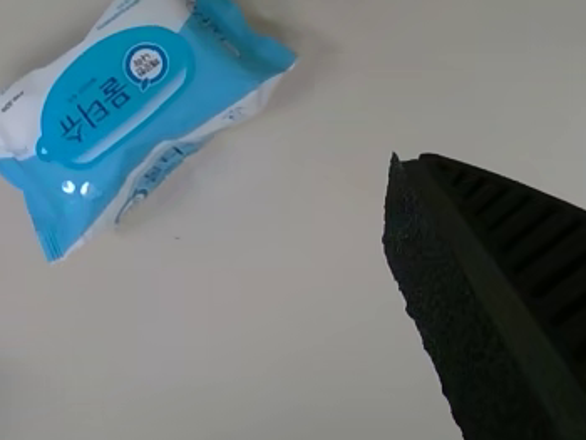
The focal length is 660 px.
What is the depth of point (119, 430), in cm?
33.0
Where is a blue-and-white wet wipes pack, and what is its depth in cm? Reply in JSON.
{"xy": [171, 67], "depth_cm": 29.3}
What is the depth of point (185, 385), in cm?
32.8
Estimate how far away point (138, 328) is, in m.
0.334
